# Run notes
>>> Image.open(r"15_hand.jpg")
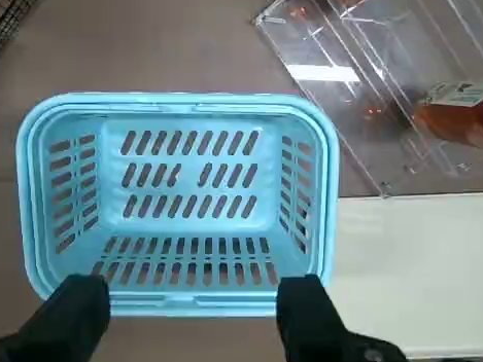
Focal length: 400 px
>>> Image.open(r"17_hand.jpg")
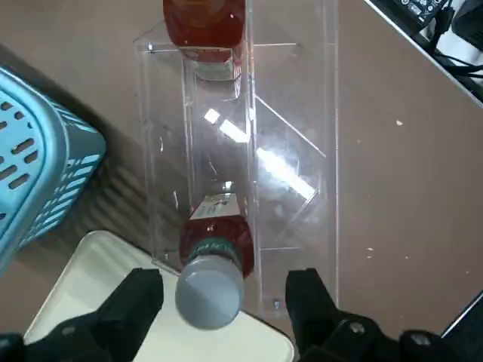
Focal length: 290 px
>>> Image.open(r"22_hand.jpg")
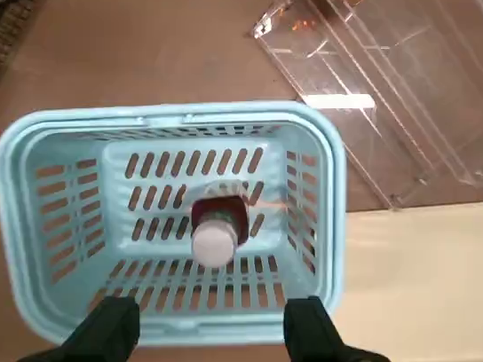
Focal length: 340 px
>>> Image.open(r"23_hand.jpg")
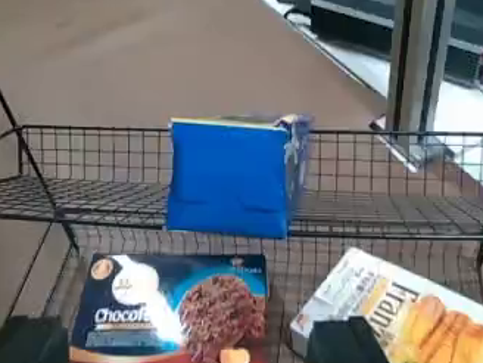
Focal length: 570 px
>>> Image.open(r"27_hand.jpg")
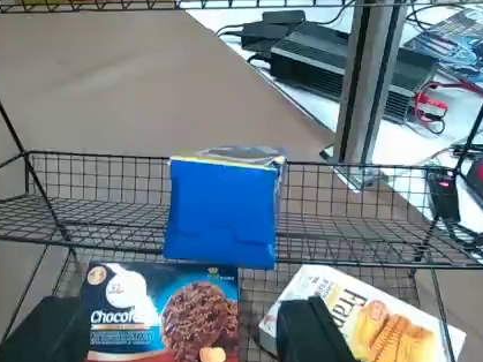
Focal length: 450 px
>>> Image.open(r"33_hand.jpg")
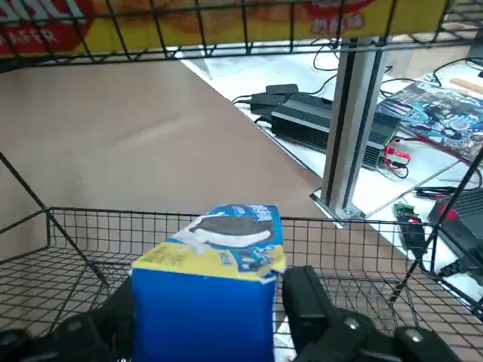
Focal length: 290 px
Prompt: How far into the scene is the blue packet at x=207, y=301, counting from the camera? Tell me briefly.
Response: The depth is 10.6 cm.

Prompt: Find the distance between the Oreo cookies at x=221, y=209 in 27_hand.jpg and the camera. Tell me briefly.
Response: Looks like 22.4 cm.

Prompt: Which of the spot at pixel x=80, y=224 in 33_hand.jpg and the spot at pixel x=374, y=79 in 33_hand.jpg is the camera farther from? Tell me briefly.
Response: My answer is the spot at pixel x=80, y=224 in 33_hand.jpg.

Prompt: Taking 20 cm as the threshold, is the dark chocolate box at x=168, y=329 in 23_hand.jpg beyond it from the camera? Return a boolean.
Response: true

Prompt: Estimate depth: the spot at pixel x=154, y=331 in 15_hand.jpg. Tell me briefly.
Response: It's 62.9 cm away.

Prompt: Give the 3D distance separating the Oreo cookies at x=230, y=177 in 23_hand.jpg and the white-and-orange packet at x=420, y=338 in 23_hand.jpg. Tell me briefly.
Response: Approximately 25.4 cm.

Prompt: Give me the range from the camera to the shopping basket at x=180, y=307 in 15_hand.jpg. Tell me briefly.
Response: Estimated at 42.8 cm.

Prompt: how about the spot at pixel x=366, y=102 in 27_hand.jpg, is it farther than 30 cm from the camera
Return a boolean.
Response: true

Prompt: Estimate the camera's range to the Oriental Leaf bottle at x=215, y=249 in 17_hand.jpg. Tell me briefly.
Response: Roughly 19.1 cm.

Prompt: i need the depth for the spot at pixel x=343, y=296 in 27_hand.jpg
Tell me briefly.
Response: Depth: 44.1 cm.

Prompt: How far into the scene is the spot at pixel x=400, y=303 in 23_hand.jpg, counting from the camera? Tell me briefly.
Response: 46.3 cm or so.

